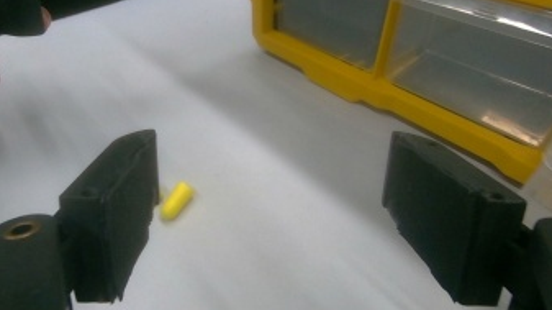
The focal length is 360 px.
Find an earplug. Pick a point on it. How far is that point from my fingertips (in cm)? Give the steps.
Where the fingertips would meet: pixel (266, 148), depth ≈ 11.2 cm
Earplug: pixel (176, 200), depth ≈ 22.0 cm
Ahead = object depth − fingertip depth = 22.0 − 11.2 = 10.8 cm
Right of the fingertips ≈ -4.7 cm
Down from the fingertips ≈ 3.9 cm
Straight-line distance = √(ahead² + right² + down²) = √(10.8² + (-4.7)² + 3.9²) = 12.4 cm
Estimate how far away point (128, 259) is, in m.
0.077
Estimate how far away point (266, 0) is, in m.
0.333
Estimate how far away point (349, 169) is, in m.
0.246
